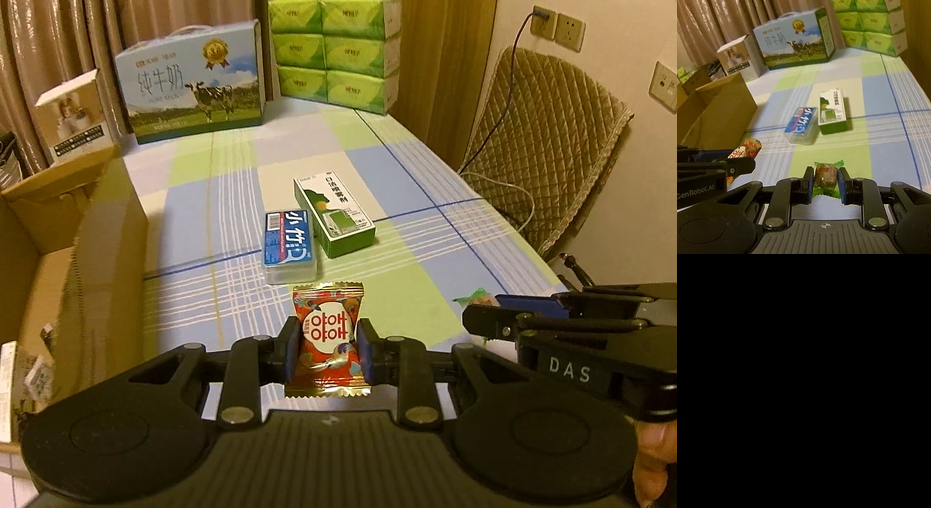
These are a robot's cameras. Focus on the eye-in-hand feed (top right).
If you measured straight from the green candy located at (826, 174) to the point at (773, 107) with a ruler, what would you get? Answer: 39.3 centimetres.
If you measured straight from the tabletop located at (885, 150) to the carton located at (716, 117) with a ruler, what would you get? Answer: 35.3 centimetres.
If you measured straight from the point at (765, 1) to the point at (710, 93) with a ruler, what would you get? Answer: 118.1 centimetres.
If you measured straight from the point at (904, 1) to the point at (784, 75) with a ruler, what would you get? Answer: 57.8 centimetres.
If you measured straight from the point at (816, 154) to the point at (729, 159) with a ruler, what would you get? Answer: 20.1 centimetres.
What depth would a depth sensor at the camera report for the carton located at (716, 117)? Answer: 35.7 centimetres.
